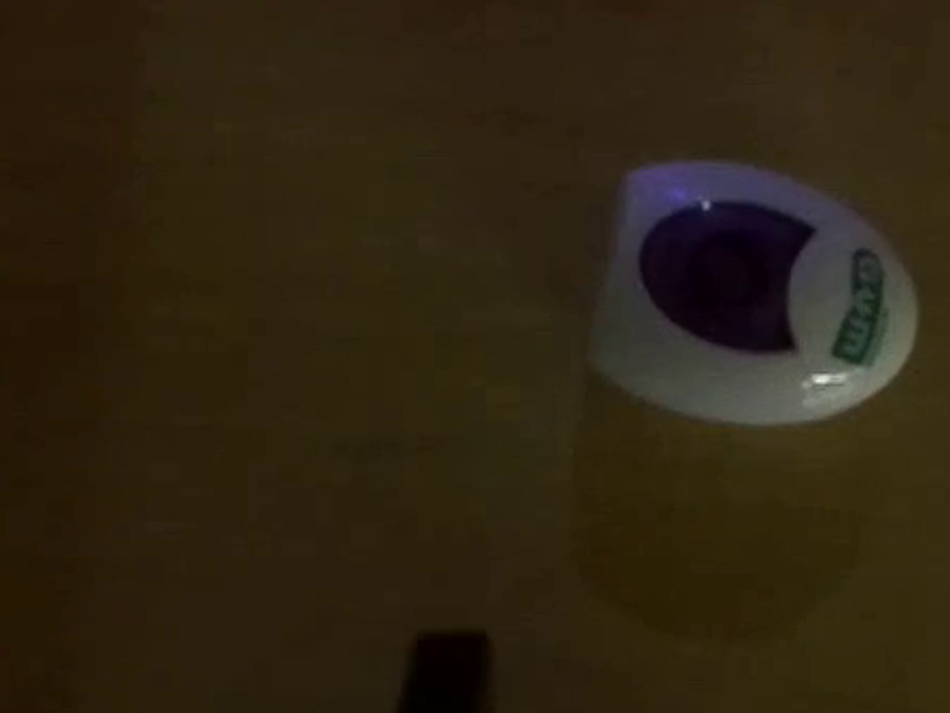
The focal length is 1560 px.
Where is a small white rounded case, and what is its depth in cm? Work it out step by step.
Location: (758, 287)
Edges: (607, 268), (914, 330)
Size in the image = √((914 − 607)² + (330 − 268)²) = 313 px
Actual size ≈ 5.1 cm
Depth = focal length × actual size ÷ size in the image = 1560 × 5.1 ÷ 313 = 25.4 cm
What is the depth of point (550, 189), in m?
0.255
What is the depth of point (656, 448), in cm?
25.4
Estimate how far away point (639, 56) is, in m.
0.258
